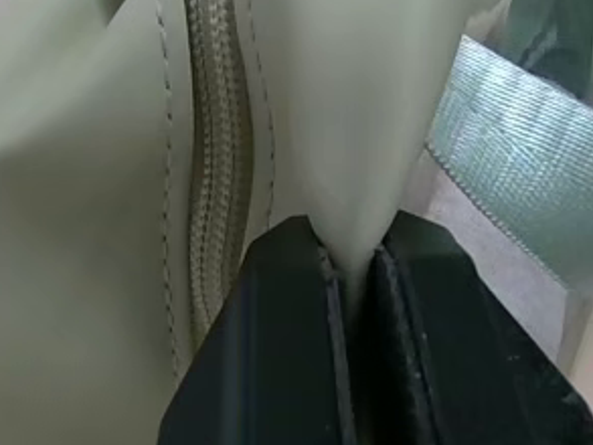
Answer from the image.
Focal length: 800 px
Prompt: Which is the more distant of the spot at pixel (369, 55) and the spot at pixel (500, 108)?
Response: The spot at pixel (500, 108)

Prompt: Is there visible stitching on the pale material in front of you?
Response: Yes, lines of stitching run along the pale material.

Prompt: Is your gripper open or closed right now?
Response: Your gripper is mostly closed, with its jaws pinching a fold of pale material.

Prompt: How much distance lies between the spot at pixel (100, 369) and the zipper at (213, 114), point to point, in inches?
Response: 1.6 inches

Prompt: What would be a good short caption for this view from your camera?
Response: Dark gripper jaws pinching a pale, stitched item

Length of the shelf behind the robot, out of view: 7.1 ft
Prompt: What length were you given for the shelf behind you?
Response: 7.1 ft

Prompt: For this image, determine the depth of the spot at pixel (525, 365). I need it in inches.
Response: 2.7 inches

